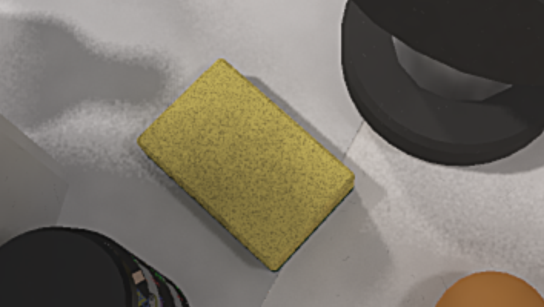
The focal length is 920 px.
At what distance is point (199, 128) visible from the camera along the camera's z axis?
1.588 feet

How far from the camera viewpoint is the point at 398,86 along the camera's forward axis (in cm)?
47.3

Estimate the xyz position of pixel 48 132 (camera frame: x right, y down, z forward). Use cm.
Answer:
(-12.1, -1.2, 51.8)

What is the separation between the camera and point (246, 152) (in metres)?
0.479

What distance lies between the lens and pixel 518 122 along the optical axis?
464 millimetres

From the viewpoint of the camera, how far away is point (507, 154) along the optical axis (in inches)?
19.06

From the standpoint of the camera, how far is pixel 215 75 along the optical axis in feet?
1.610

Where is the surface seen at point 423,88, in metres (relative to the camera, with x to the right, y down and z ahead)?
(0.079, -0.034, 0.472)

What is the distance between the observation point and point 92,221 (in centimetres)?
50.3

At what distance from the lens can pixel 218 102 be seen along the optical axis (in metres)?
0.487

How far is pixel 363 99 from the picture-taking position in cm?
47.6
